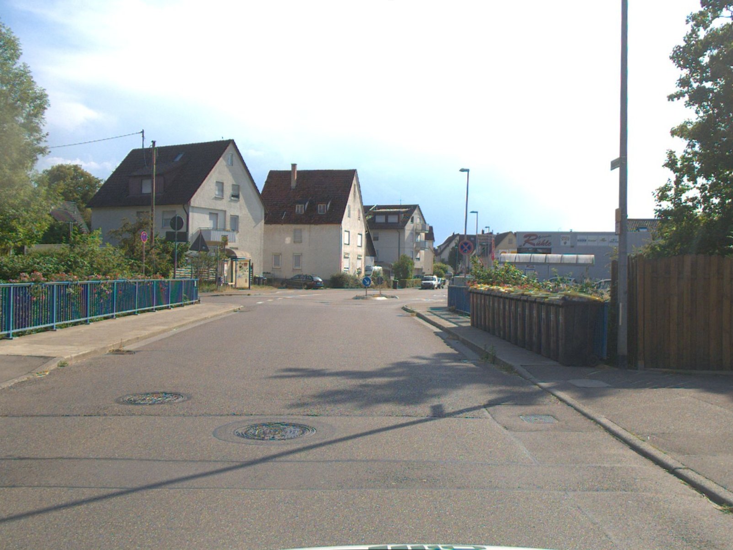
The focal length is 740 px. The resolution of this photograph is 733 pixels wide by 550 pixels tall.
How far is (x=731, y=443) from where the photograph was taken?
6876 mm

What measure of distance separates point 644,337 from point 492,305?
6324 millimetres

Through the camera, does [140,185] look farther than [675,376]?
Yes

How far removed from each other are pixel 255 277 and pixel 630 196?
186ft

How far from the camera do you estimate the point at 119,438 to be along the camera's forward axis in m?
7.07

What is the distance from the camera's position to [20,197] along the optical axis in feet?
84.6

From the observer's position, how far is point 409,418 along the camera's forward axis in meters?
8.16

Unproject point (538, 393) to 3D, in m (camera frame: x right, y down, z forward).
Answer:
(2.31, 1.51, 9.87)

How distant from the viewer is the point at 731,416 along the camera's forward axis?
8.05 meters

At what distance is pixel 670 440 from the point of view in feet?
23.1

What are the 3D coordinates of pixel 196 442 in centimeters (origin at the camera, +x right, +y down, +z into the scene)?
(-158, 148, 693)

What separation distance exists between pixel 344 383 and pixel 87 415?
3467 mm

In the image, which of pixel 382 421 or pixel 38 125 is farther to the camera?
pixel 38 125

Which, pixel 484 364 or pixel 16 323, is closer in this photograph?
pixel 484 364

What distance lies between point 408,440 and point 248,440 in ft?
5.07

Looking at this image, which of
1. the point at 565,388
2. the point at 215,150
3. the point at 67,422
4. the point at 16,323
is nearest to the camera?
the point at 67,422

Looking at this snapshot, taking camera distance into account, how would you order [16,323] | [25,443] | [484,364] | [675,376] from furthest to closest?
[16,323]
[484,364]
[675,376]
[25,443]

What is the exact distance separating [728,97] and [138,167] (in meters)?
55.8

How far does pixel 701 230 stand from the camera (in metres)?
22.1

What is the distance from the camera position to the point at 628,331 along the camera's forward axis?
38.9ft

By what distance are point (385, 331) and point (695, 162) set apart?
13732 millimetres

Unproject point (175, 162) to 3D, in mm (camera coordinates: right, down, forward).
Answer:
(-16850, -9502, 65738)

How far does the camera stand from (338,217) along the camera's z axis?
79.8 metres
